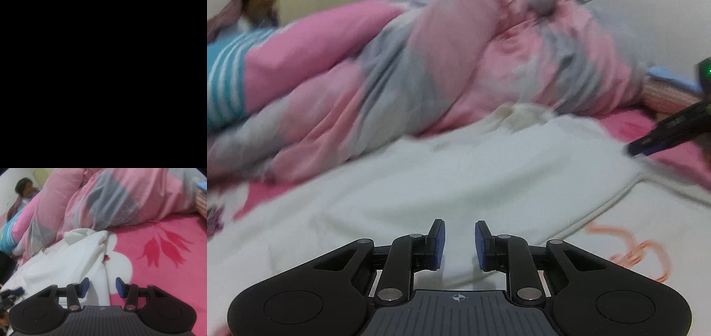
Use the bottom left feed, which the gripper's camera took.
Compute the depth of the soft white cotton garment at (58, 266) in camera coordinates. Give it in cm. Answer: 24.4 cm.
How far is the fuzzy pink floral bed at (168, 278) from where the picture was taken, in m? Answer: Roughly 0.138 m from the viewpoint.
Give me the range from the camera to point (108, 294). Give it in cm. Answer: Looks like 15.0 cm.
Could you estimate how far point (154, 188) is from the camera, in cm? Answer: Point (154, 188) sits about 16.1 cm away.
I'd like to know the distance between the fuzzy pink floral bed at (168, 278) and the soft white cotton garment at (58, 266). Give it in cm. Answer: Around 25.9 cm.
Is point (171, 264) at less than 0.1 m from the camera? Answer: Nope.
